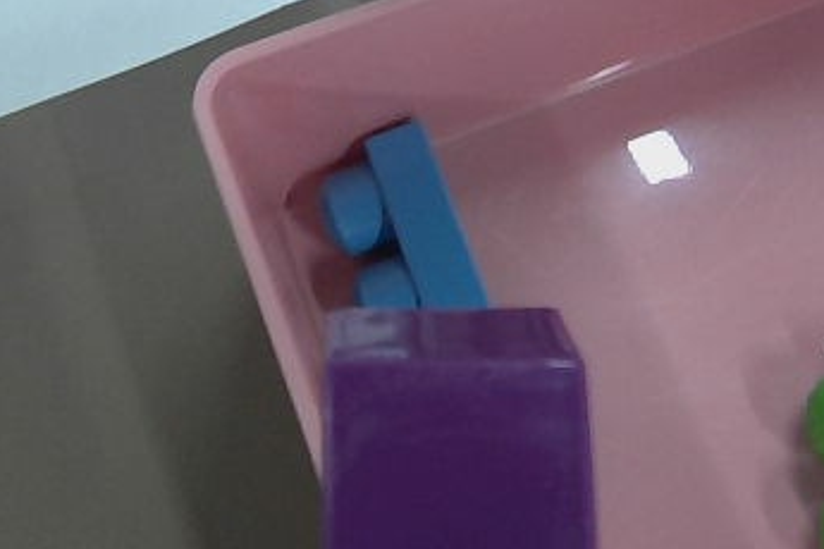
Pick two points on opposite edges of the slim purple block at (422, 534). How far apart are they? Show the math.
Real size ≈ 2.9 cm
Endpoints: (328, 534), (595, 534)
Apparent size = 595 - 328 = 267 px
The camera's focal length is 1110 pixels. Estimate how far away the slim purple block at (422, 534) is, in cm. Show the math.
Depth = focal length × real size / apparent size = 1110 × 2.9 / 267 = 12.1 cm
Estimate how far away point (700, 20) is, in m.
0.37
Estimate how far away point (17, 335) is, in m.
0.36
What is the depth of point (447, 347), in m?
0.13
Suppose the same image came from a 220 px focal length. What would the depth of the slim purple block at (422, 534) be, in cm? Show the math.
Depth = focal length × real size / apparent size = 220 × 2.9 / 267 = 2.4 cm
